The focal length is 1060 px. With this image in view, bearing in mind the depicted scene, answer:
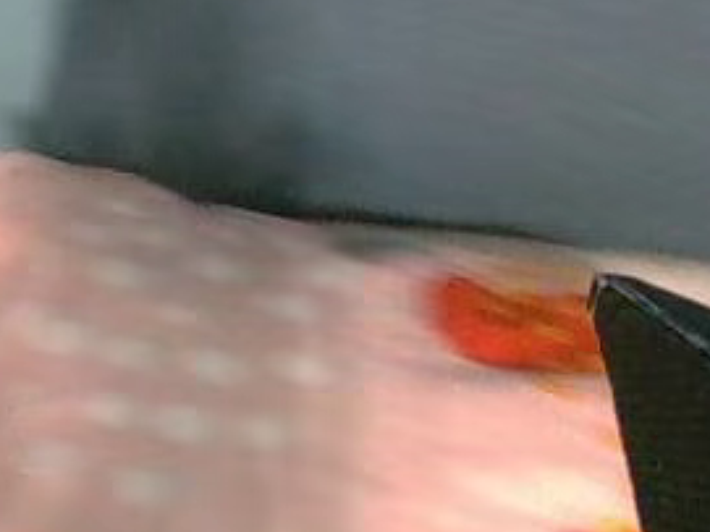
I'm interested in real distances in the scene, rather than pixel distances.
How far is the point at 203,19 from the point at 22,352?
125 millimetres

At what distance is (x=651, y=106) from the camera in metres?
0.392

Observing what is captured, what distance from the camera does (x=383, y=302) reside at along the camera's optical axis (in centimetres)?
36.2

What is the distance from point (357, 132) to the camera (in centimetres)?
41.2

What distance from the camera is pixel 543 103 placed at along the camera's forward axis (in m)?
0.391

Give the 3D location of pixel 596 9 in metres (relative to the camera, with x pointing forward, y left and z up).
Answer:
(0.340, -0.075, 0.081)

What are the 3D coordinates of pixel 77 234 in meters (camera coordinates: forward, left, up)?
(0.359, 0.096, 0.011)

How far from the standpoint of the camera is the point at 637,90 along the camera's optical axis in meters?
0.381

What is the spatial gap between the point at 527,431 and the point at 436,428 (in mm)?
26

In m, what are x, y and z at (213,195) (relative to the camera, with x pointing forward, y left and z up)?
(0.458, 0.062, 0.031)

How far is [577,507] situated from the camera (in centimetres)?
30.6

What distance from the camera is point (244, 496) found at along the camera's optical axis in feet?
1.022

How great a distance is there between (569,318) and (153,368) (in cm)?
13.7

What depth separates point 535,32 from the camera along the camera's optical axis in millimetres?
351

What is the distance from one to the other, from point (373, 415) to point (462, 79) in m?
0.125

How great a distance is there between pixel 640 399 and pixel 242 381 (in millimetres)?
238

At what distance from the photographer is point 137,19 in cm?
35.4

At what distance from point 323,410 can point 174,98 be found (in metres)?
0.138
